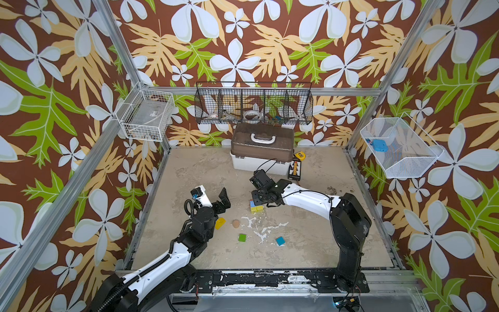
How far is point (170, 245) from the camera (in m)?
0.567
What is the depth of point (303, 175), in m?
1.095
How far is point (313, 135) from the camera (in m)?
1.208
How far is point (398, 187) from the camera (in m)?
0.853
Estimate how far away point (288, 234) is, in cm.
88.2
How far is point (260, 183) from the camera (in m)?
0.716
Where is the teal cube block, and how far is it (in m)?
(280, 241), 0.859 m
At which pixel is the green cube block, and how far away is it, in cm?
(242, 237), 86.8 cm
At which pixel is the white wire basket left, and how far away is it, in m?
(147, 115), 0.873 m
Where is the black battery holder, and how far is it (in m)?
(295, 168), 1.103 m
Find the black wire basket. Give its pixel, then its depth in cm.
(242, 103), 98.5 cm
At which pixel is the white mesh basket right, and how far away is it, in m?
(411, 152), 0.792 m
